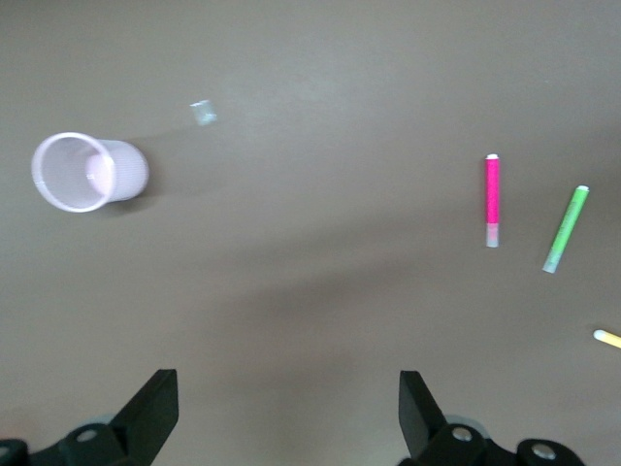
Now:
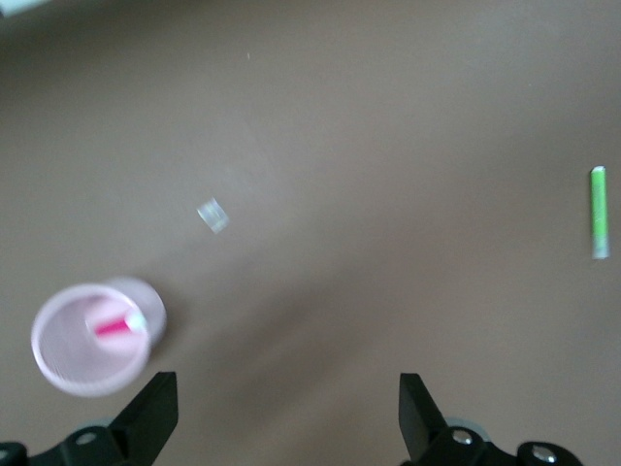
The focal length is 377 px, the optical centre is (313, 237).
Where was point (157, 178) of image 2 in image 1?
[167, 66]
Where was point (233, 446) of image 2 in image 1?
[172, 295]
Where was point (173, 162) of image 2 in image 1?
[182, 57]
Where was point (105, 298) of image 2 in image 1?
[99, 149]
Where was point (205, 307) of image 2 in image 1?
[178, 184]
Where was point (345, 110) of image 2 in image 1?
[345, 52]
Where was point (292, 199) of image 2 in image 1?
[272, 119]
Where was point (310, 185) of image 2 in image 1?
[291, 112]
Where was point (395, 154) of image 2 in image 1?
[379, 108]
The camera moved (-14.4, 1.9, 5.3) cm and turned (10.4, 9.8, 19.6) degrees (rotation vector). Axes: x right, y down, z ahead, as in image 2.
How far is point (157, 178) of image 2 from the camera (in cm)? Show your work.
Match in image 1: (167, 66)
Lens distortion: small
Corrected for the turn = (167, 66) rotated by (-10.4, -9.8, -19.6) degrees = (57, 201)
Disparity in x = 57 - 157 = -100 px
Pixels from centre = 57 - 313 = -256 px
Depth = (focal length × move right - pixels from centre × move ahead) / disparity = (377 × (-14.4) - (-256) × 5.3) / (-100) = (-5428.8 - (-1356.8)) / (-100) = -4072 / (-100) = 40.7 cm
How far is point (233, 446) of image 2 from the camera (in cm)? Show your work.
Match in image 1: (172, 295)
Lens distortion: small
Corrected for the turn = (172, 295) rotated by (-10.4, -9.8, -19.6) degrees = (128, 438)
Disparity in x = 128 - 233 = -105 px
Pixels from centre = 128 - 313 = -185 px
Depth = (focal length × move right - pixels from centre × move ahead) / disparity = (377 × (-14.4) - (-185) × 5.3) / (-105) = (-5428.8 - (-980.5)) / (-105) = -4448.3 / (-105) = 42.4 cm
